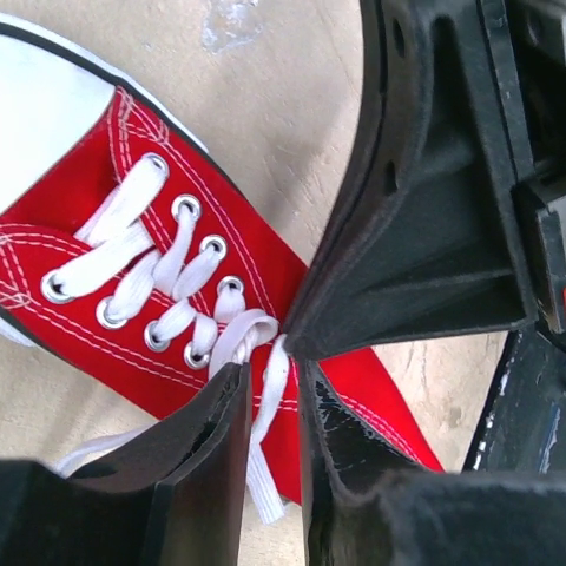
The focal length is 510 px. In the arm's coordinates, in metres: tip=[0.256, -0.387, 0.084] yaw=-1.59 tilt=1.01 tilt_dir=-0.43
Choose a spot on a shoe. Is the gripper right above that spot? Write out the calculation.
Shoe: pixel (40, 183)
Going straight down, the gripper lands at: (189, 357)
Gap right in the picture ≈ -0.061 m
Gap up in the picture ≈ 0.053 m
Picture right, in the arm's axes = (cos(yaw), sin(yaw)) = (cos(-1.59), sin(-1.59)) = (-0.019, -1.000)
Picture up, in the arm's axes = (-sin(yaw), cos(yaw)) = (1.000, -0.019)
Move = gap right × picture right + gap up × picture up = -0.061 × (-0.019, -1.000) + 0.053 × (1.000, -0.019) = (0.054, 0.060) m
Goal = tip + move = (0.256, -0.387) + (0.054, 0.060) = (0.310, -0.327) m
Distance to move = √(0.054² + 0.060²) = 0.081 m
Lined up (within 0.02 m)? 0.081 ≥ 0.02, so no
